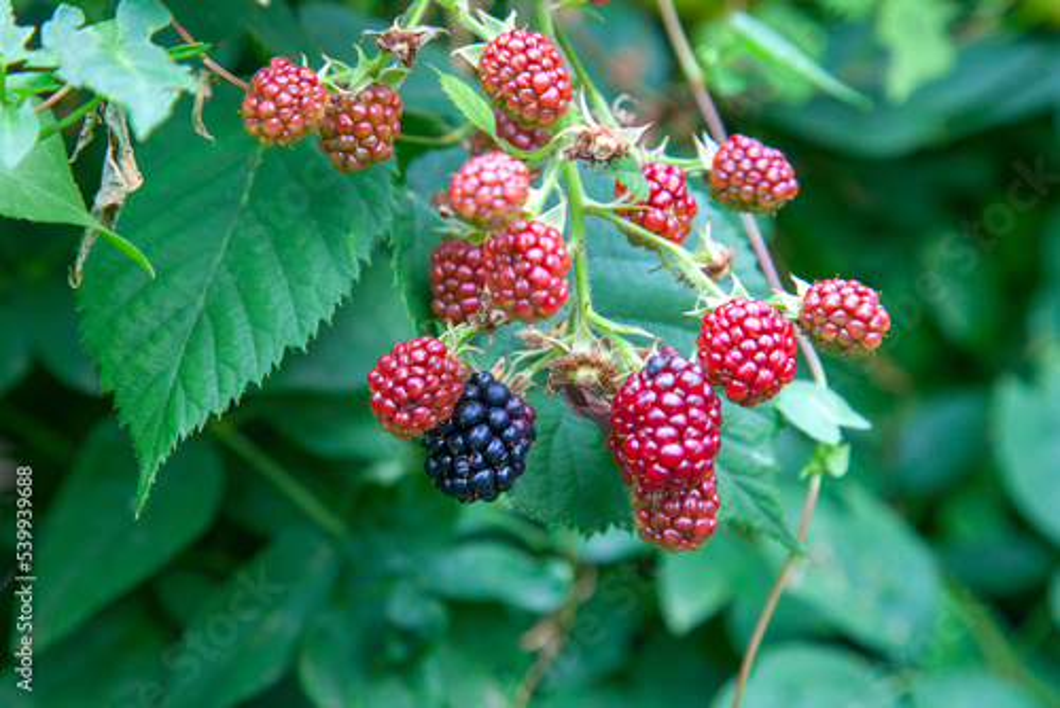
Query: closer one? the green leaf at (223, 272) / the point at (698, 446)
Result: point at (698, 446)
Query: What's the distance from my viewpoint to the ripe black blackberry at (480, 441), in cm?
Result: 18.4
Query: Depth of the red unripe blackberry at (666, 425) from the viewer, in cm?
Result: 17.6
Query: Quick one: depth of the point at (490, 596), in cm?
Result: 29.0
Query: How far away from the viewer does the point at (221, 134) sit, in cm?
Result: 22.2
Query: What is the depth value of the point at (344, 200), in cm?
Result: 21.2
Query: What's the straight distance from the green leaf at (223, 272) over to the red unripe blackberry at (666, 425), in cm?
Result: 8.2
